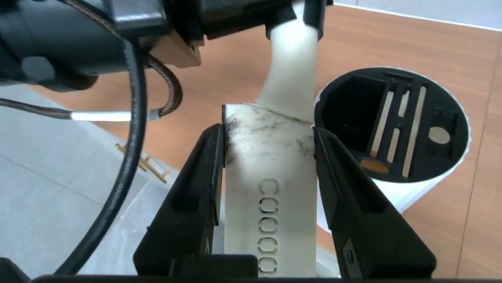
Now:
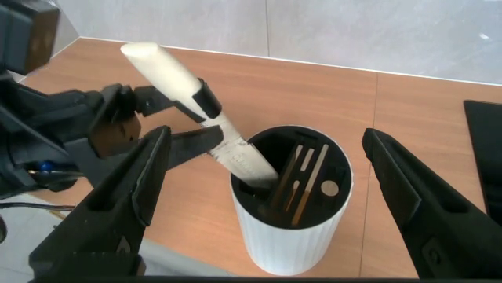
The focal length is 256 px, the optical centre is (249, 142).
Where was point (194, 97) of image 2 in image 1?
moved
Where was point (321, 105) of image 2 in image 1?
[418, 68]
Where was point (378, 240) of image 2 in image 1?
[485, 232]
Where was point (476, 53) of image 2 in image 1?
out of view
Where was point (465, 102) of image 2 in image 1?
out of view
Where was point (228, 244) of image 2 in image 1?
hidden
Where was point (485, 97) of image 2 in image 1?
out of view
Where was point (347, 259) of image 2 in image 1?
[441, 246]
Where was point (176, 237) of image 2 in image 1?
hidden
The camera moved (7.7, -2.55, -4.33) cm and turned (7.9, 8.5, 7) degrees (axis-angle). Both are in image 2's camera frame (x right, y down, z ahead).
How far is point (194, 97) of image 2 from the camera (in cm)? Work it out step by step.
In image 1: it moved, so can't triangulate
Estimated depth ≈ 20.5 cm
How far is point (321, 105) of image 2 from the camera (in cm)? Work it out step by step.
In image 1: (418, 68)
Lens distortion: small
Corrected for the turn = (418, 68) rotated by (-7.9, -8.5, -7) degrees = (357, 94)
Disparity in x = 357 − 321 = 36 px
Pixels from centre = 357 − 249 = 108 px
Depth = (focal length × move right − pixels from centre × move ahead) ÷ disparity = (256 × 7.7 − 108 × (-4.33)) ÷ 36 = (1971.2 − (-467.64)) ÷ 36 = 2438.84 ÷ 36 = 67.7 cm
